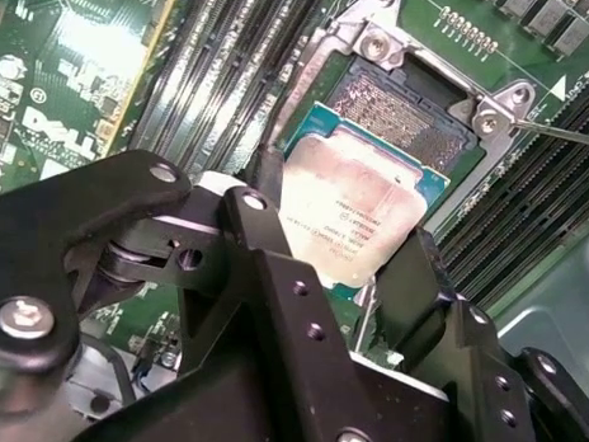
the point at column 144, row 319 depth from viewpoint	23.0 cm
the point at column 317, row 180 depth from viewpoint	14.6 cm
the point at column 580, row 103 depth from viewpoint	17.0 cm
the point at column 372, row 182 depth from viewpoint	14.6 cm
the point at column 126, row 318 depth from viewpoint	23.0 cm
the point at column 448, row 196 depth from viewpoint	19.0 cm
